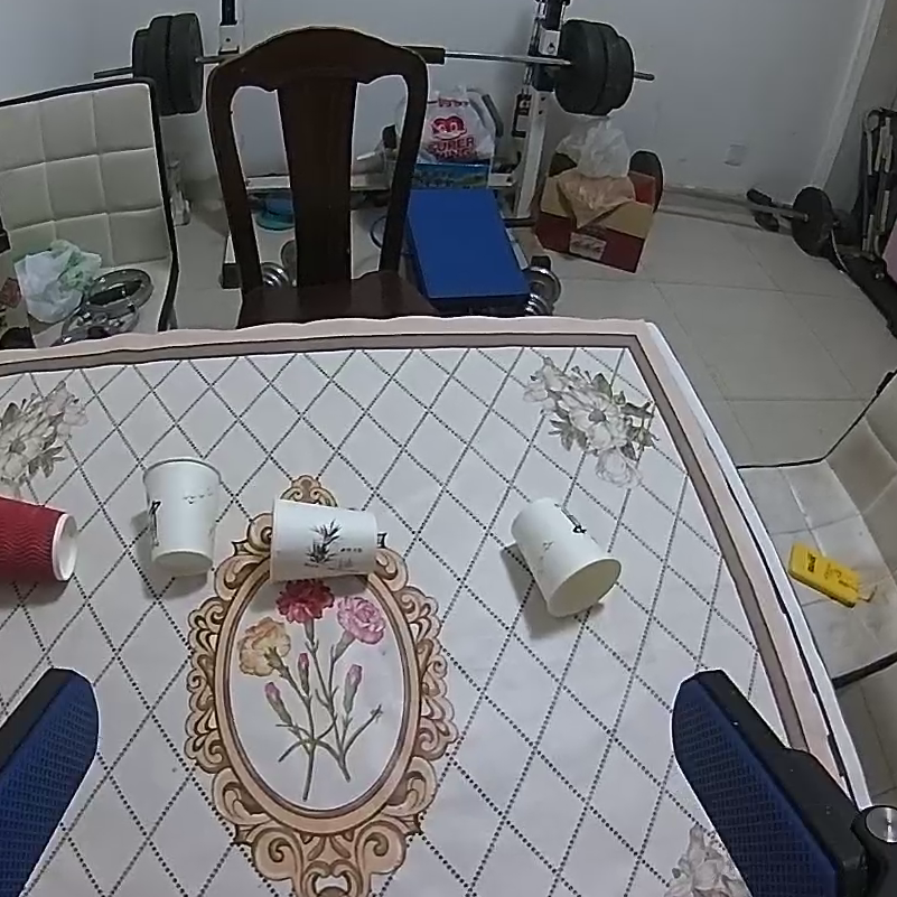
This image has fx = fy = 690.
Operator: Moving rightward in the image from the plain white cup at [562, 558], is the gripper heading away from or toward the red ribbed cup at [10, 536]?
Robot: away from
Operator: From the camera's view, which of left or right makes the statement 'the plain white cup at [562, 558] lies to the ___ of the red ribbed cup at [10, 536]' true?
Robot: right
